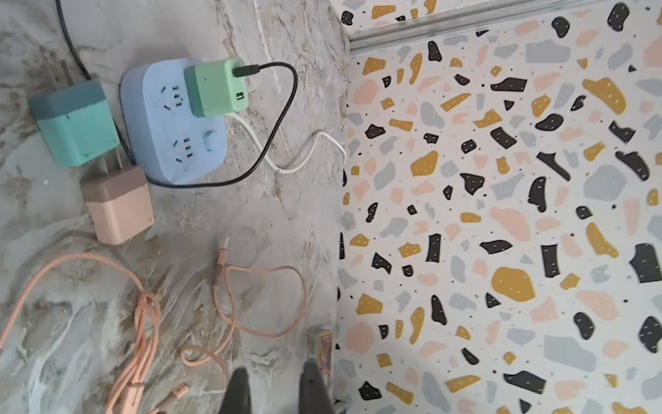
hey which is further back, the spot at pixel (104, 198) or the spot at pixel (428, 112) Answer: the spot at pixel (428, 112)
What is the depth value of the spot at pixel (510, 345) (centimeters)? Answer: ~73.2 centimetres
How much more distant from the viewpoint is the spot at pixel (422, 49) than the spot at pixel (178, 184) (centimeters)? Answer: ~54.5 centimetres
Checking: how far is the spot at pixel (359, 327) from my camera right now (centimeters)? Answer: ~79.8 centimetres
camera to the spot at pixel (631, 381) distance pls
Report lengths in centimeters. Answer: ~69.0 centimetres
Compute the norm of the vector from the spot at pixel (422, 49) to the spot at pixel (104, 198). Report lengths in centimeters. Answer: ~77.0 centimetres
